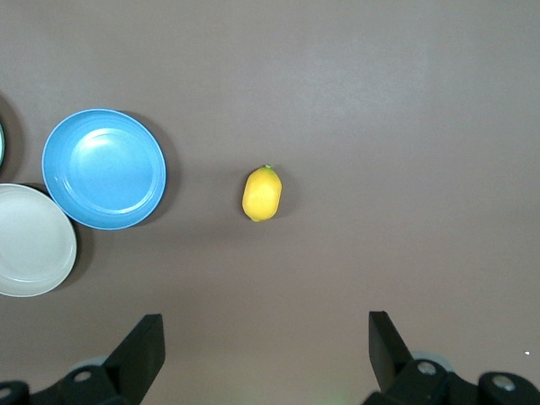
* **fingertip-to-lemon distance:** 36.1 cm
